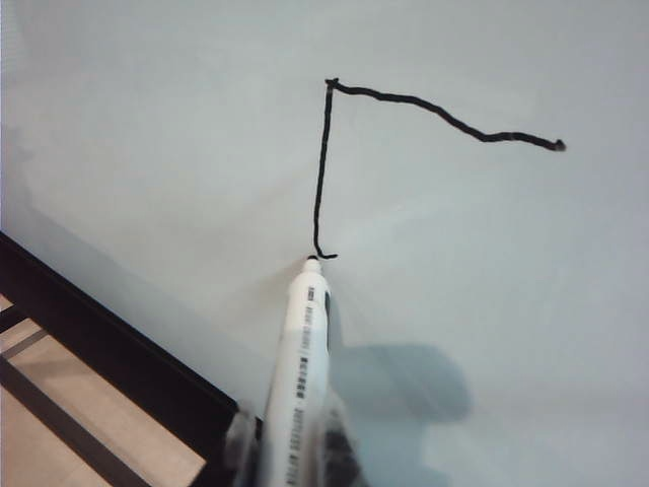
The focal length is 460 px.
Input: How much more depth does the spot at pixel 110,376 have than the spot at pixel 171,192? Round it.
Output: 3 inches
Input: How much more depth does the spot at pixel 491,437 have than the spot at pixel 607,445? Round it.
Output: 1 inch
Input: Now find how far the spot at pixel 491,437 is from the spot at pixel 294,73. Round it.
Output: 6 inches
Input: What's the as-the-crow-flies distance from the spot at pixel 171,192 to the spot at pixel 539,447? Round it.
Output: 7 inches
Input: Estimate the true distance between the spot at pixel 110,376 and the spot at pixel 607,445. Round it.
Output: 11 inches
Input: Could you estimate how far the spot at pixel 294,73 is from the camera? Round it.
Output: 6 inches
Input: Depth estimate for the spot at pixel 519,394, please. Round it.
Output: 6 inches
